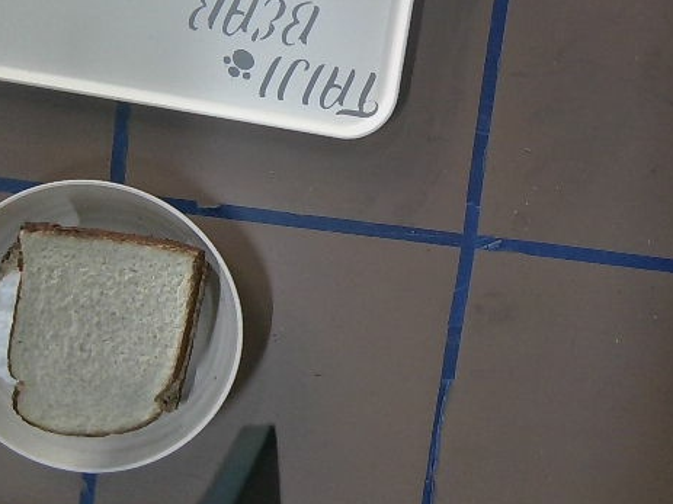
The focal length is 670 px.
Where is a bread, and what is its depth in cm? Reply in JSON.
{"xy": [108, 302], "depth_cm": 43.4}
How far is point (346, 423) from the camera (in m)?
0.49
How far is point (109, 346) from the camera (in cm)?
43.9
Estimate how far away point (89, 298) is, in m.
0.43
